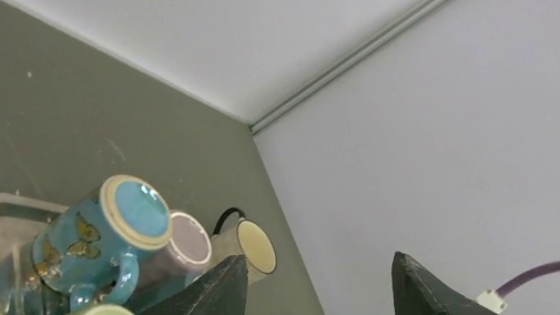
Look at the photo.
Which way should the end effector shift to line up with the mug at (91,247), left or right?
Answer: left
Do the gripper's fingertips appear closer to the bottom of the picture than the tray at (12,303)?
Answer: no
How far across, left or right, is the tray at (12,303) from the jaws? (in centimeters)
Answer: 27.5 left
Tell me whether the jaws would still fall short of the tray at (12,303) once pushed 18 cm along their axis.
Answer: no
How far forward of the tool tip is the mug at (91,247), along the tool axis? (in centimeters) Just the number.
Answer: 14.4
